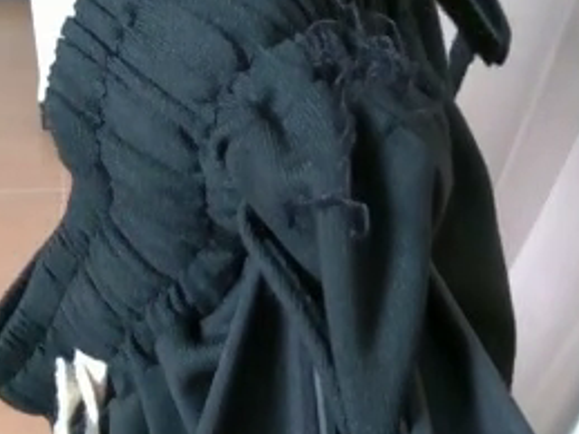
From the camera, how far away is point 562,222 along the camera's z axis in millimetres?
1097

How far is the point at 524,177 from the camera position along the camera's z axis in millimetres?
1226

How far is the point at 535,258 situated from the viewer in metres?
1.157

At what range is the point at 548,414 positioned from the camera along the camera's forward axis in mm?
1149

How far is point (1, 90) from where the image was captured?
223.9 centimetres

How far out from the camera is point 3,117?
6.975ft

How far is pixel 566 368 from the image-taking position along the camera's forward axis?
3.674 ft

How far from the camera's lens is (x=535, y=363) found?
3.963 feet

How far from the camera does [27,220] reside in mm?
1804
